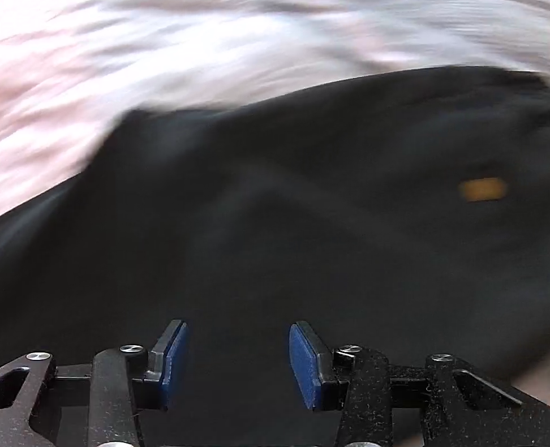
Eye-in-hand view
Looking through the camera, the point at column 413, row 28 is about 40.0 cm away.
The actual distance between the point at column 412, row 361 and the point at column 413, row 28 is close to 34.8 cm.
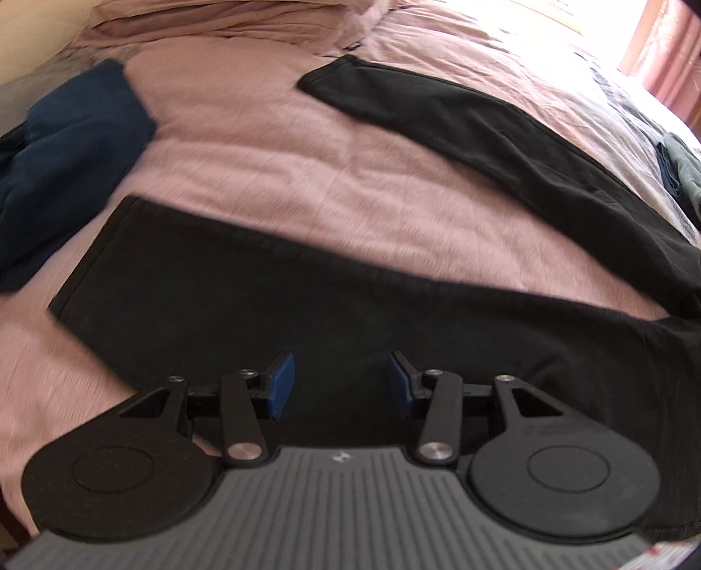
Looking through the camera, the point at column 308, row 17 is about 43.7 cm away.
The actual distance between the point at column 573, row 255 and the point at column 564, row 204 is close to 5.7 cm.
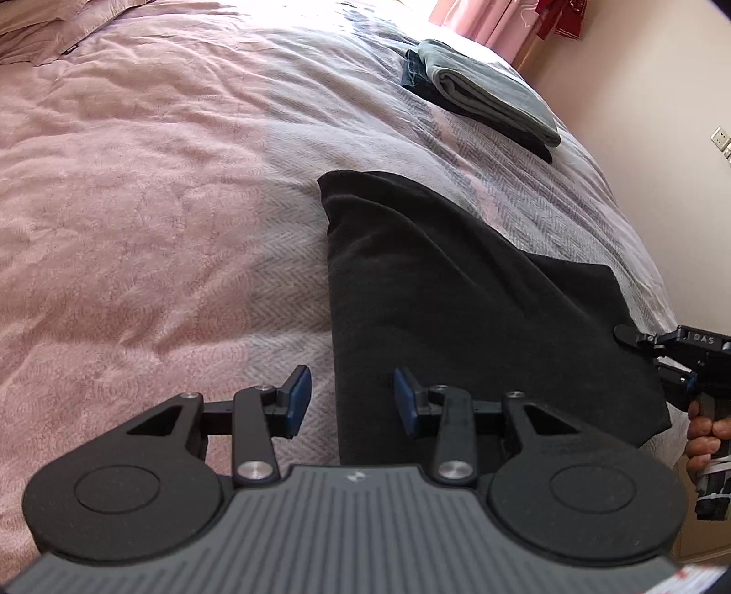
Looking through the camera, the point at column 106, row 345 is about 17.8 cm away.
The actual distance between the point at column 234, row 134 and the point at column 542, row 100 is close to 91.6 cm.
